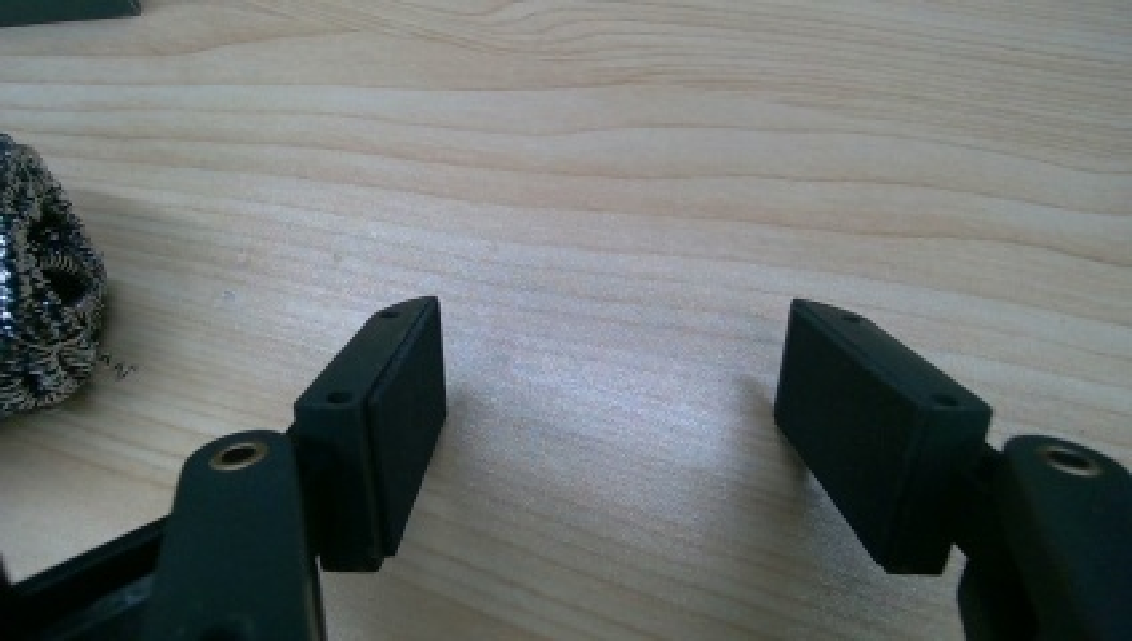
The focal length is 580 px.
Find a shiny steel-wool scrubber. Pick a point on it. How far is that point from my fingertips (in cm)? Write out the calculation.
Where the fingertips would meet: at (610, 354), depth ≈ 11.2 cm
Shiny steel-wool scrubber: at (52, 273), depth ≈ 10.0 cm
Ahead = object depth - fingertip depth = 10.0 - 11.2 = -1.2 cm
Right of the fingertips ≈ -9.8 cm
Down from the fingertips ≈ -1.5 cm
Distance = √(ahead² + right² + down²) = √((-1.2)² + (-9.8)² + (-1.5)²) = 10.0 cm
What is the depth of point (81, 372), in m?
0.103
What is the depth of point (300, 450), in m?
0.065
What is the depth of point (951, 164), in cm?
14.0
